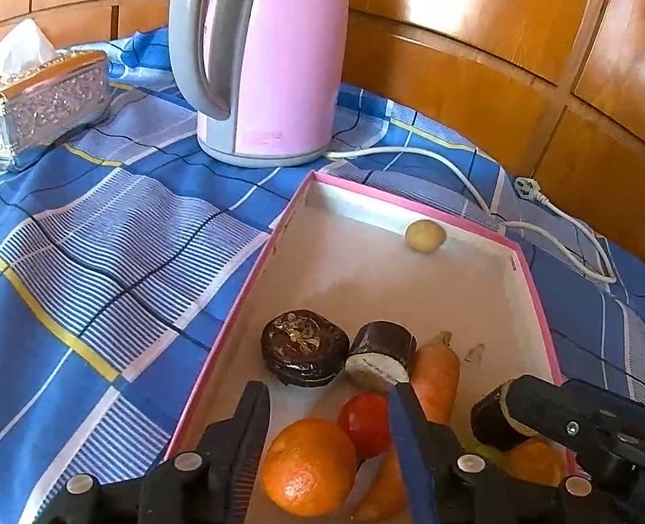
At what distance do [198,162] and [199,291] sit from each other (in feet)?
0.560

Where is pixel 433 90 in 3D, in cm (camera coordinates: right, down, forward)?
(14.7, -23.3, 44.6)

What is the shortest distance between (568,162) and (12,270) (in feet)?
2.017

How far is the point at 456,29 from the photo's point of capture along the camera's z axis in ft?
1.270

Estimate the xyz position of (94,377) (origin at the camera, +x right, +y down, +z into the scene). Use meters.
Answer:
(-0.114, 0.055, 0.152)

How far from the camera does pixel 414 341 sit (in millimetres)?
183

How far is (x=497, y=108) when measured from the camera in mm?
427

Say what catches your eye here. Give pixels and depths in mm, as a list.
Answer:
- orange (310,468): 115 mm

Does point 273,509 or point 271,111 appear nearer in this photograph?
point 273,509

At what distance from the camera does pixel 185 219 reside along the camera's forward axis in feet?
0.866

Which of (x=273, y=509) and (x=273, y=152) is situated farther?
(x=273, y=152)

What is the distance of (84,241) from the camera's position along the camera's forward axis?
0.750ft

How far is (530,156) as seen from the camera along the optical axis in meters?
0.444

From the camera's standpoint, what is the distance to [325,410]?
0.170m

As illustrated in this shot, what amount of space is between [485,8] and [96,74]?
48.7cm

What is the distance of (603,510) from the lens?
48 mm

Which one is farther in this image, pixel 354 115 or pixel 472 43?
pixel 354 115

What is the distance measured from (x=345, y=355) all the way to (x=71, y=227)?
0.227 m
